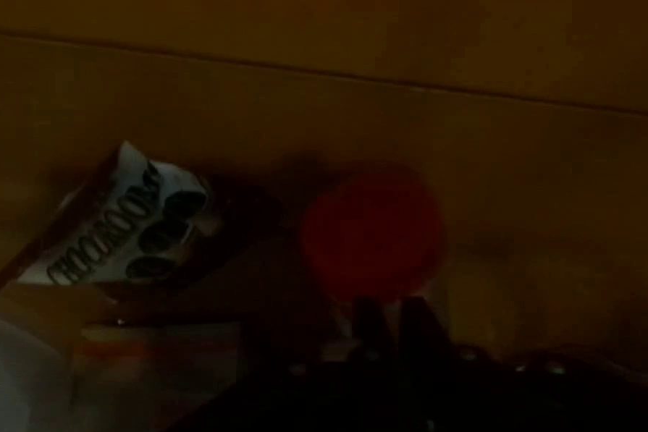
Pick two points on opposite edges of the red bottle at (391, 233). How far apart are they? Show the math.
True span ≈ 4.8 cm
Opposite edges: (303, 254), (441, 222)
Span in pixels = √((441 − 303)² + (254 − 222)²) = 142 px
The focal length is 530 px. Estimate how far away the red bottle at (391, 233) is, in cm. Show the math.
Depth = focal length × true span / span in pixels = 530 × 4.8 / 142 = 17.9 cm
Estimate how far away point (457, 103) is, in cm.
18.6
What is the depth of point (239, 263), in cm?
26.5
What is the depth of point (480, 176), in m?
0.213
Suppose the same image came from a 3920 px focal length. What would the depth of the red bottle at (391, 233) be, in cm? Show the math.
Depth = focal length × true span / span in pixels = 3920 × 4.8 / 142 = 132.5 cm
